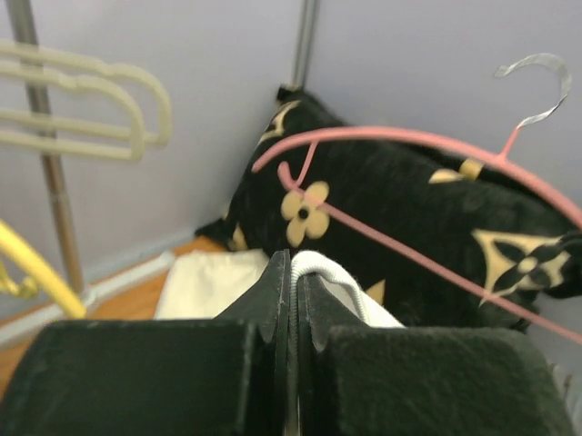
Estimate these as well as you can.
Query: As seen in the photo, which lies farther from the camera: the point at (x=23, y=93) or the point at (x=155, y=255)?
Result: It would be the point at (x=155, y=255).
Query: Need depth of the point at (x=466, y=179) from the camera.
Result: The point at (x=466, y=179) sits about 57.3 cm away.
Query: Which is closer to where the photo was taken from, the point at (x=468, y=29) or the point at (x=141, y=249)?
Result: The nearer one is the point at (x=468, y=29).
Query: Camera distance of the point at (x=110, y=280)?
Result: That's 67.6 cm.
Query: From this vantage point, how far off is the point at (x=479, y=143)?
Result: It's 64.7 cm away.
